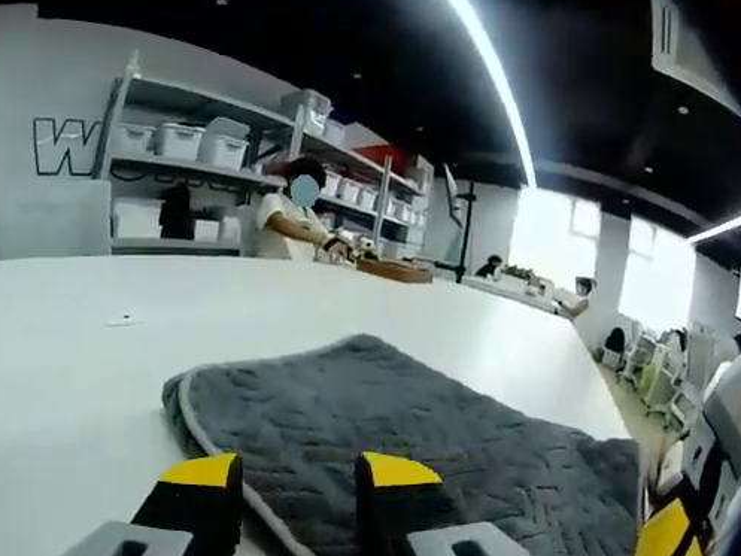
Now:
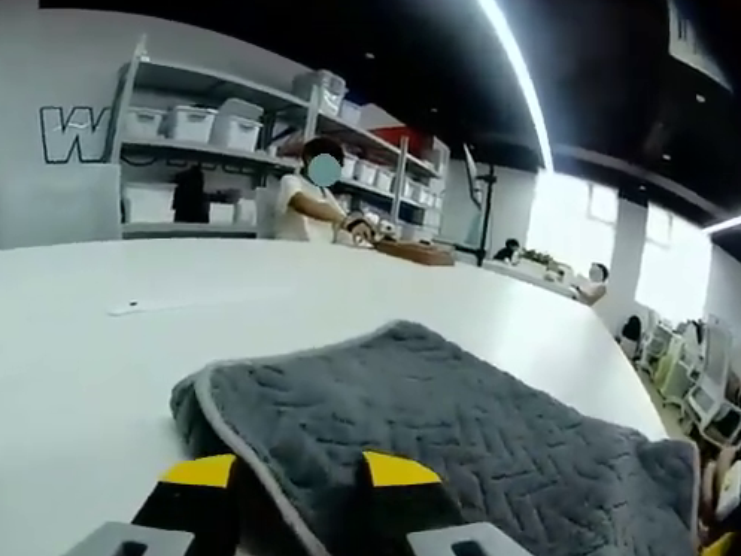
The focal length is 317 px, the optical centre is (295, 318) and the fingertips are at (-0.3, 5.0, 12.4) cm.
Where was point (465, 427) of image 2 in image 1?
[404, 421]
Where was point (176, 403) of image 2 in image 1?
[167, 396]
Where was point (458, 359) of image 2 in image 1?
[408, 368]
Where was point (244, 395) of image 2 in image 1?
[218, 392]
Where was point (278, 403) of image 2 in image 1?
[250, 396]
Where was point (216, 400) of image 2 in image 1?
[192, 400]
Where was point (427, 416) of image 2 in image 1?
[369, 412]
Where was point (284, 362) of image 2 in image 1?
[255, 367]
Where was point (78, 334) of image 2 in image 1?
[75, 341]
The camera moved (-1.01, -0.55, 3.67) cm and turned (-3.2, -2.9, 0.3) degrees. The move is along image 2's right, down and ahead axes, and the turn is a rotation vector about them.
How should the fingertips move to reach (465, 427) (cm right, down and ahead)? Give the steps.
Same point in image 1: (404, 421)
Lens distortion: too large to triangulate
Depth by eye ~ 15.7 cm
Right of the camera ~ 9.9 cm
Down from the camera ~ 6.3 cm
Offset = (right, down, depth) - fingertips = (9.9, 6.3, 15.7) - (-0.3, 5.0, 12.4) = (10.2, 1.3, 3.3) cm
If I closed now, would that point be between the fingertips? no
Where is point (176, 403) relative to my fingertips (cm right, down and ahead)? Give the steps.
Same point in image 1: (167, 396)
Lens distortion: small
Without the rotation = (167, 396) rotated by (3.2, 2.9, -0.3) degrees = (187, 377)
Shift in y = 377 - 403 = -26 px
Pixels from centre = 377 - 318 = 59 px
Depth = (focal length * move down - pixels from centre * move ahead) / shift = (317 * (-0.55) - 59 * 3.67) / (-26) = (-174.35 - 216.53) / (-26) = -390.88 / (-26) = 15.0 cm
Right of the camera ~ -6.1 cm
Down from the camera ~ 4.4 cm
Offset = (right, down, depth) - fingertips = (-6.1, 4.4, 15.0) - (-0.3, 5.0, 12.4) = (-5.8, -0.6, 2.6) cm
If I closed now, would that point be between the fingertips? no
